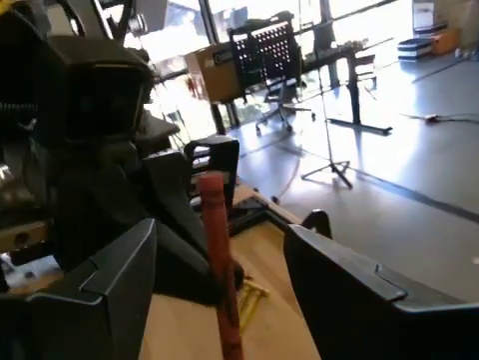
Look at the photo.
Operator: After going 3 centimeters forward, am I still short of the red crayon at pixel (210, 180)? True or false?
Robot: False.
